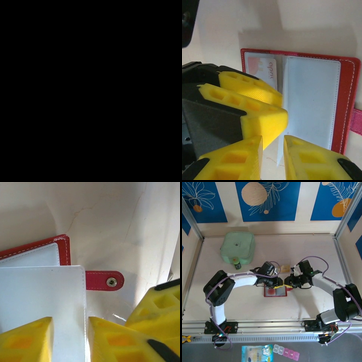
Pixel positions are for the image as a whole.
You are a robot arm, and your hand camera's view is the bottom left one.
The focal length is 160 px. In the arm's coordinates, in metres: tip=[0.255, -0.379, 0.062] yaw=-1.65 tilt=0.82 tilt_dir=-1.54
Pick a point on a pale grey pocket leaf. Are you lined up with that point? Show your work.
Pale grey pocket leaf: pixel (27, 294)
Going straight down, the gripper lands at: (31, 299)
Gap right in the image ≈ -0.013 m
Gap up in the image ≈ 0.018 m
Image right, in the arm's axes = (cos(yaw), sin(yaw)) = (cos(-1.65), sin(-1.65)) = (-0.079, -0.997)
Image up, in the arm's axes = (-sin(yaw), cos(yaw)) = (0.997, -0.079)
Move = gap right * image right + gap up * image up = -0.013 * (-0.079, -0.997) + 0.018 * (0.997, -0.079) = (0.019, 0.012) m
Target = tip + move = (0.255, -0.379) + (0.019, 0.012) = (0.274, -0.367) m
Distance to move = sqrt(0.019^2 + 0.012^2) = 0.022 m
Lined up (within 0.02 m)? 0.022 >= 0.02, so no
